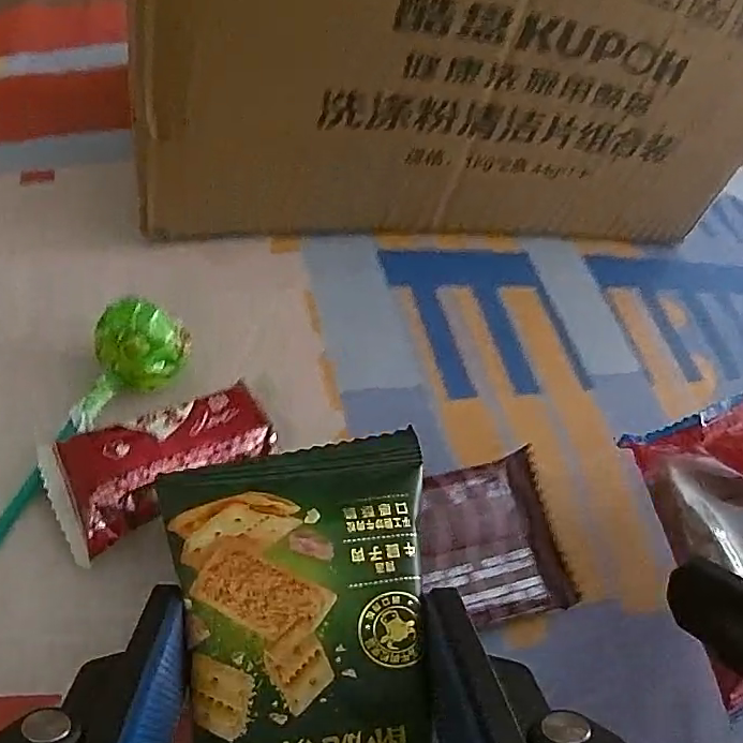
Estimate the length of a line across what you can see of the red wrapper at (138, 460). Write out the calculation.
Physical size ≈ 5.6 cm
Endpoints: (56, 512), (250, 391)
Size in the image = √((250 − 56)² + (512 − 391)²) = 229 px
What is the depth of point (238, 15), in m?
0.139
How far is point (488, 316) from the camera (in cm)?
21.1
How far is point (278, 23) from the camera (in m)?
0.143
